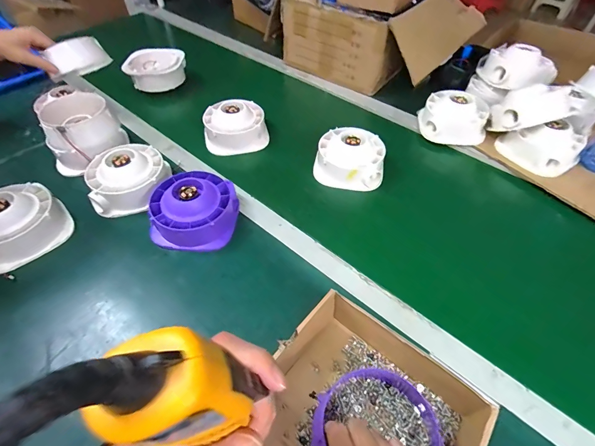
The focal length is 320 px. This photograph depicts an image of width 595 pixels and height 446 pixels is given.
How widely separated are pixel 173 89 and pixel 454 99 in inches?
26.53

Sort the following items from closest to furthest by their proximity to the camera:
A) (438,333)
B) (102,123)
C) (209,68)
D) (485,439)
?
(485,439), (438,333), (102,123), (209,68)

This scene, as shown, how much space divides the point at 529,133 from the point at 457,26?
405 millimetres

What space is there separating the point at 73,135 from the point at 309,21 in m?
0.58

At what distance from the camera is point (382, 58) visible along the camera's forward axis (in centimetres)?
74.8

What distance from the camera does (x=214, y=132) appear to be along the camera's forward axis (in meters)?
0.65

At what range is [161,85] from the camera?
2.622 ft

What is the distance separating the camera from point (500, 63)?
0.70 meters

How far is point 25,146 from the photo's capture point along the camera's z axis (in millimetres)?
682

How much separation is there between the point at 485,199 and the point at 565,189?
15.5 centimetres

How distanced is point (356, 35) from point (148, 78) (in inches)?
19.70

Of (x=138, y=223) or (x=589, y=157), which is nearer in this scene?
(x=138, y=223)

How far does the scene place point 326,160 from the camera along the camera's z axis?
2.001 feet

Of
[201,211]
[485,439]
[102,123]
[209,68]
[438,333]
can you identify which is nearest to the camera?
[485,439]

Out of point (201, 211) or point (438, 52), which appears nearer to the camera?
point (201, 211)

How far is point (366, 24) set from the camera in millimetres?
701

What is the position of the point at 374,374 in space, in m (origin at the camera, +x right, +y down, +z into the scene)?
(0.093, 0.184, 0.391)

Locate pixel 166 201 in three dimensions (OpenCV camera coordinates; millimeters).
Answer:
(-206, -34, 504)

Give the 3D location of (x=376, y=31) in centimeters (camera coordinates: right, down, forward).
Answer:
(17.0, -41.3, 69.3)

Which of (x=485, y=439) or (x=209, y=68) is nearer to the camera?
(x=485, y=439)

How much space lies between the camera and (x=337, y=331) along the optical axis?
427mm

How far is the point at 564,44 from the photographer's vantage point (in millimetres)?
1707

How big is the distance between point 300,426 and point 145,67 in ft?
2.69
